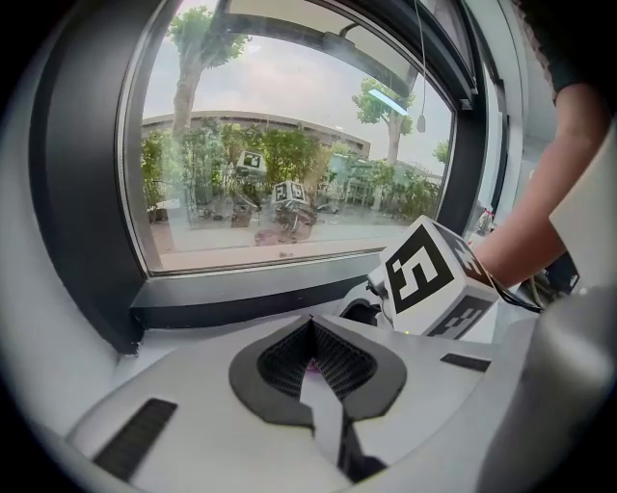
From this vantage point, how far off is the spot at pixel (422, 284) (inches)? About 3.0 inches from the camera.
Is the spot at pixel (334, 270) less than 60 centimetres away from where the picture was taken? yes
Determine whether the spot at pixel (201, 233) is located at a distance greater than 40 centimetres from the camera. no
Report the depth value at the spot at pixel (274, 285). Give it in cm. Close to 22.1 centimetres.
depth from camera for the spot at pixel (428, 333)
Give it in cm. The spot at pixel (428, 333) sits about 6.3 centimetres away.
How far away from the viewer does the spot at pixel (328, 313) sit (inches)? Close to 9.7 inches.
